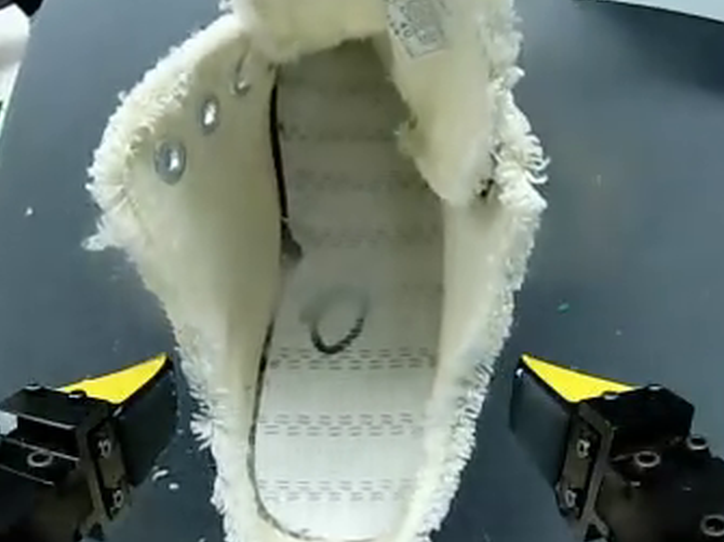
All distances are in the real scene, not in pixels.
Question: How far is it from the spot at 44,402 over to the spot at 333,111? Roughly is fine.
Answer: about 16cm

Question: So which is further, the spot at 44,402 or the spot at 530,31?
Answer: the spot at 530,31

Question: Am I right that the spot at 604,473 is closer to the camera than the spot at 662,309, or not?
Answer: yes

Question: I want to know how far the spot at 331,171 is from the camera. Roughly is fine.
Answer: about 18cm

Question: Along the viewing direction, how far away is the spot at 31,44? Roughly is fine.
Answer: about 21cm

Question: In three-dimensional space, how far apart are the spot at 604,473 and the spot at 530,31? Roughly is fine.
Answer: about 24cm

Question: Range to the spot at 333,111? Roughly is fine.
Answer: about 19cm

